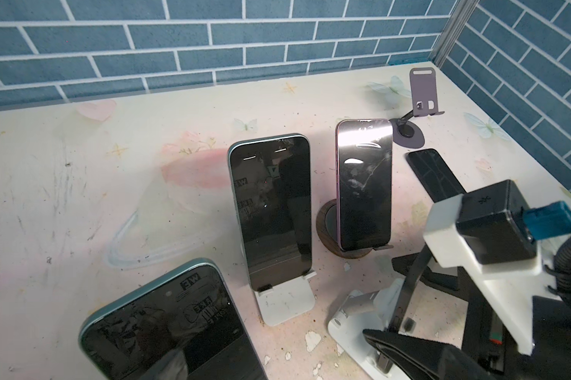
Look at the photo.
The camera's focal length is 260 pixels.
In a left-right flipped copy of this image, is the gripper to the right or left of the teal-edged phone?

left

Which side edge of the image, left or right, would the teal-edged phone reach first if pushed sideways along the shortest route out?

left

